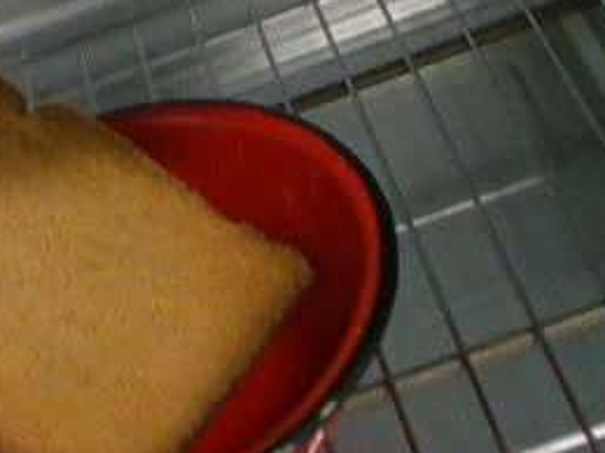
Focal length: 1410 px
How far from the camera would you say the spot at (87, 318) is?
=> 39.4 cm, roughly.
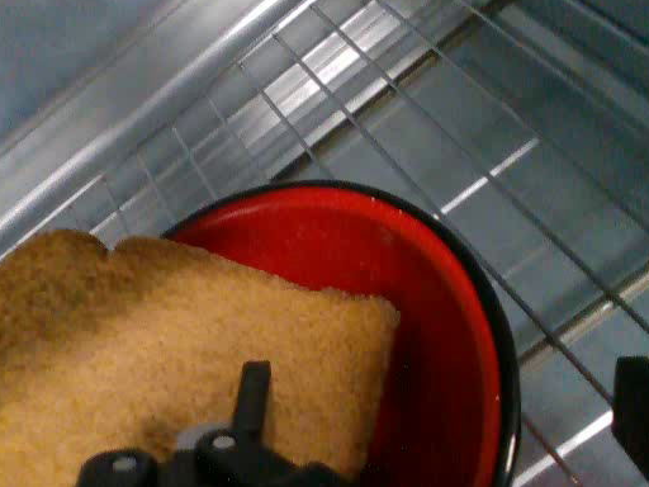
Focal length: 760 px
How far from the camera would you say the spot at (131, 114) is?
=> 40.1 cm, roughly.
